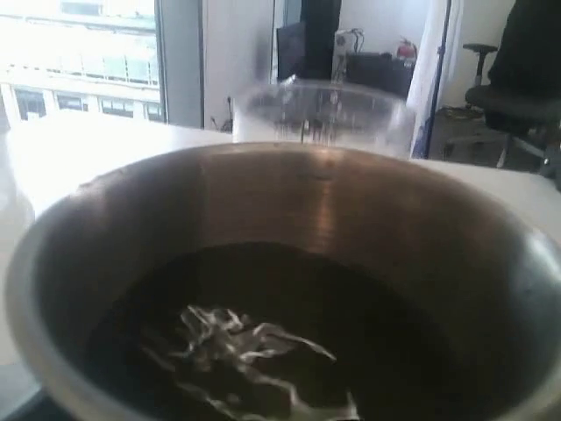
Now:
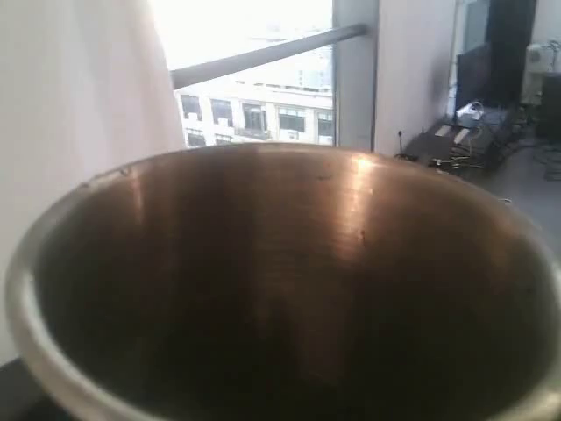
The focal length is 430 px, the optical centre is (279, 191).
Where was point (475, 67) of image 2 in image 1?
[293, 43]
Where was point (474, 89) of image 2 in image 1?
[292, 64]
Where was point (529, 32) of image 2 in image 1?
[336, 18]
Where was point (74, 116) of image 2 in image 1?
out of view
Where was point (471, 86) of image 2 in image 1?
[289, 60]
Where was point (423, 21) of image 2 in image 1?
out of view
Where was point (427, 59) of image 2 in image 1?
[251, 28]
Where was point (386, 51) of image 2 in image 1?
[212, 9]
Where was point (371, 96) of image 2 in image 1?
[200, 52]
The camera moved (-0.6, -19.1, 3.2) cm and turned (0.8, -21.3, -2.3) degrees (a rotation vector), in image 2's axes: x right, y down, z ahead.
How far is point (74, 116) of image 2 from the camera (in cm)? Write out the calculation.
Same point in image 1: out of view, so can't triangulate
Estimated depth ≈ 46.5 cm
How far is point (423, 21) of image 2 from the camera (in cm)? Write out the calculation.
Same point in image 1: out of view, so can't triangulate
Estimated depth ≈ 246.9 cm
